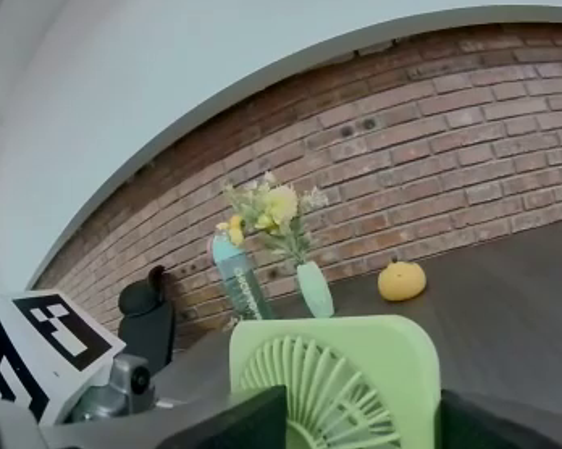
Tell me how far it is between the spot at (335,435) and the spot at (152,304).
About 1011 mm
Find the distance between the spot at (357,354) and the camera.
About 73 mm
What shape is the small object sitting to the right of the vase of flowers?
Rounded, like a small pumpkin
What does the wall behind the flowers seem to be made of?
It seems to be made of bricks.
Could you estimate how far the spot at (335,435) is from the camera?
About 71 mm
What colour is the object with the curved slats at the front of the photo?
It is light green.
